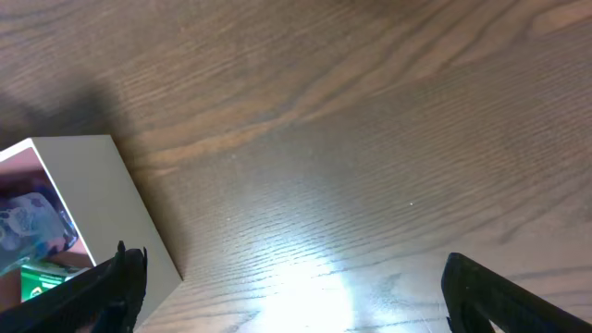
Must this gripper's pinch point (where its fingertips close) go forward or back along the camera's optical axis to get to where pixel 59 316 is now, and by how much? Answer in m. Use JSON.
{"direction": "back", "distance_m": 0.033}

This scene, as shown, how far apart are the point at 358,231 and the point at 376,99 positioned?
0.443 ft

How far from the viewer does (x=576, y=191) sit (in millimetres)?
278

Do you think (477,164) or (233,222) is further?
(233,222)

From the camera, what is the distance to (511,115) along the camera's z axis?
0.278 meters

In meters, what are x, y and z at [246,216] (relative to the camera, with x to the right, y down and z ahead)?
(-0.051, 0.056, 0.326)

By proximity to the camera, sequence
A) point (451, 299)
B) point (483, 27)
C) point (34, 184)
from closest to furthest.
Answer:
point (451, 299)
point (483, 27)
point (34, 184)

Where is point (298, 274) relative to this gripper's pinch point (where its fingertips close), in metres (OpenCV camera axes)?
(0.006, 0.084, 0.231)

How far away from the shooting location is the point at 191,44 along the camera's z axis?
31.1 centimetres

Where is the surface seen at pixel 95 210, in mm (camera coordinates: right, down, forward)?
(-182, 42, 275)

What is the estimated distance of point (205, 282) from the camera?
342 millimetres

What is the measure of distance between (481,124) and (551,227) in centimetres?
12.0

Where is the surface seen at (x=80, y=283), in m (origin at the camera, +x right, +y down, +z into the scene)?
(-0.050, 0.028, 0.070)

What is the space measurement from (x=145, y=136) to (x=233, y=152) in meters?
0.102

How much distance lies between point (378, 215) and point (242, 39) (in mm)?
227

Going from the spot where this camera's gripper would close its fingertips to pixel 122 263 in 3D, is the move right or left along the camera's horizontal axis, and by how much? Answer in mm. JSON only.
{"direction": "left", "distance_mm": 48}

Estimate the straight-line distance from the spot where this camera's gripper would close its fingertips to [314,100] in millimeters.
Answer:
230

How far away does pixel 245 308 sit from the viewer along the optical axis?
13.37 inches

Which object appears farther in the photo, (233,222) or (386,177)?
(233,222)

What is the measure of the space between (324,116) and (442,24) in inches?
5.41

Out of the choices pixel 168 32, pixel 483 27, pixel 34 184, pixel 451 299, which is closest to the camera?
pixel 451 299

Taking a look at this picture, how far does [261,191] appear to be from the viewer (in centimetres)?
32.0

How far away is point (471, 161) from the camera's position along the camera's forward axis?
0.288 m

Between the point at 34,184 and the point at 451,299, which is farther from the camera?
the point at 34,184

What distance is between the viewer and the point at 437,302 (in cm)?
30.9

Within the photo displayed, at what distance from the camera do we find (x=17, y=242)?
0.953 feet

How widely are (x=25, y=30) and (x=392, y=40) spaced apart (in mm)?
399
